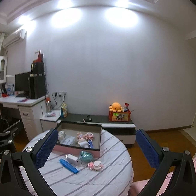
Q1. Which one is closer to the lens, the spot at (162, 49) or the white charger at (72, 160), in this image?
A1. white charger at (72, 160)

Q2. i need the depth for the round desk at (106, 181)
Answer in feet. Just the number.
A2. 0.8

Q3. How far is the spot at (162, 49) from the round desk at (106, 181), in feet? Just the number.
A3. 6.9

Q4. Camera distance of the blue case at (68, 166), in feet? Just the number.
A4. 1.0

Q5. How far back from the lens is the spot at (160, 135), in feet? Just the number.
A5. 5.1

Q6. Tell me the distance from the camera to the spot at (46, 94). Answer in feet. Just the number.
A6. 4.9

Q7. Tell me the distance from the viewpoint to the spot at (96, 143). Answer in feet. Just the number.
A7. 1.6

